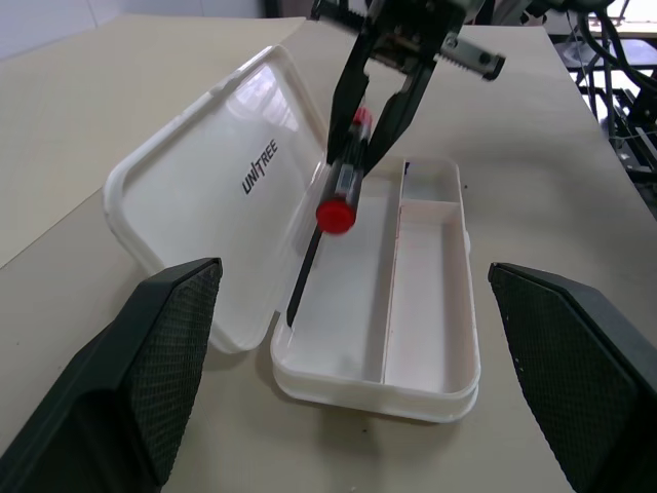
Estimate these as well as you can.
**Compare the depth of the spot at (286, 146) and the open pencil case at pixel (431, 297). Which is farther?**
spot at (286, 146)

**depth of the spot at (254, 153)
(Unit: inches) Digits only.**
8.5

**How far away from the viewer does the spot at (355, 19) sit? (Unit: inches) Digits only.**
8.7

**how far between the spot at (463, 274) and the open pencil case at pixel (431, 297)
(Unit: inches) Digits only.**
0.8

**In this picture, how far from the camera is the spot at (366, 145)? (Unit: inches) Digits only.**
8.8

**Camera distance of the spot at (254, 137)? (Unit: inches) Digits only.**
8.6

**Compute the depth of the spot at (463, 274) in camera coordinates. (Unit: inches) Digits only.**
7.9

